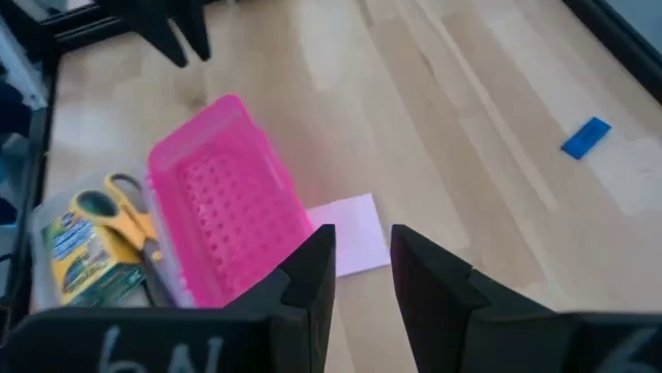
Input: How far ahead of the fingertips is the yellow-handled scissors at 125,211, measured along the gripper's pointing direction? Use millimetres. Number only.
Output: 231
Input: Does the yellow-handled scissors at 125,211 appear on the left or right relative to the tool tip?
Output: left
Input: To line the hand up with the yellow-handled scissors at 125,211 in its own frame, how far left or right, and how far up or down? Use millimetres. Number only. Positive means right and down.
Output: [-230, 97]
